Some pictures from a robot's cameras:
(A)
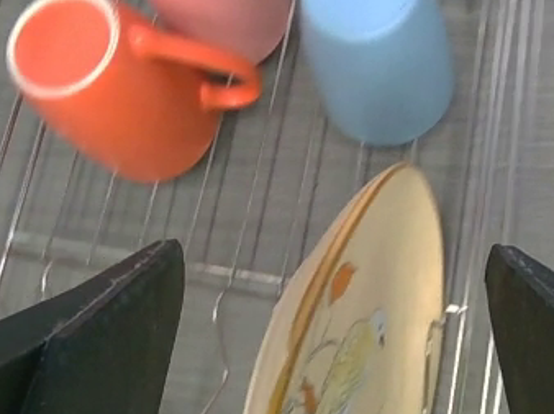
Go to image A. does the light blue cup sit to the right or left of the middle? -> right
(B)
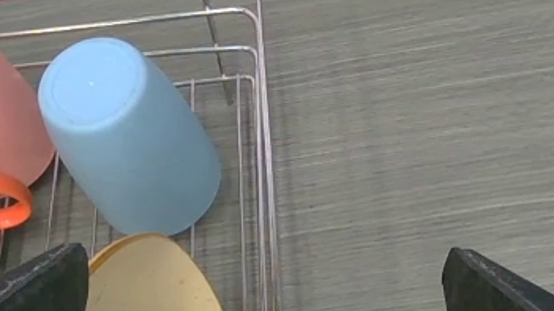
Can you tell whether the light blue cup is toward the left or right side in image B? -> left
